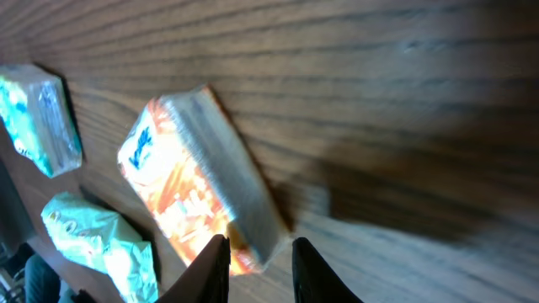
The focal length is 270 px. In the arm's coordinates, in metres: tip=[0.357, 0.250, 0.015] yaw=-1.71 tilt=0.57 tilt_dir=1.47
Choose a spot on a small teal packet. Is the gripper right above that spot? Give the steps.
Small teal packet: pixel (34, 113)
Where the gripper would land: (297, 214)
Gap right in the image: about -0.186 m
Gap up in the image: about 0.016 m
Image right, in the arm's axes = (cos(yaw), sin(yaw)) = (cos(-1.71), sin(-1.71)) = (-0.139, -0.990)
Image up, in the arm's axes = (-sin(yaw), cos(yaw)) = (0.990, -0.139)
Move = gap right * image right + gap up * image up = -0.186 * (-0.139, -0.990) + 0.016 * (0.990, -0.139) = (0.042, 0.182) m
New position = tip + move = (0.357, 0.250) + (0.042, 0.182) = (0.399, 0.432) m
Distance to move = sqrt(0.042^2 + 0.182^2) = 0.187 m
Lined up (within 0.02 m)? 0.187 >= 0.02, so no
